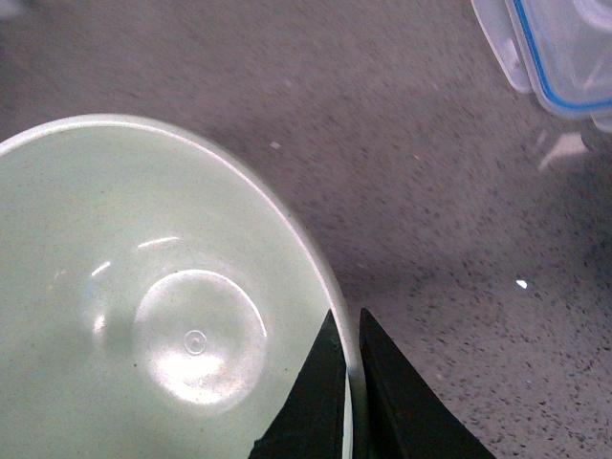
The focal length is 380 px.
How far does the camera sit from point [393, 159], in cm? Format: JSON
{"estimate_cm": 23.2}
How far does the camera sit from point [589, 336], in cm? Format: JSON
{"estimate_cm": 18.3}
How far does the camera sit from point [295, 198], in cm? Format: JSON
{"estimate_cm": 24.1}
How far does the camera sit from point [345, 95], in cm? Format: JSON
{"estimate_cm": 25.3}
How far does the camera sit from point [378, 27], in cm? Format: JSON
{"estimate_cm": 26.0}
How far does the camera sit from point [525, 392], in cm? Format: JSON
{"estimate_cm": 18.3}
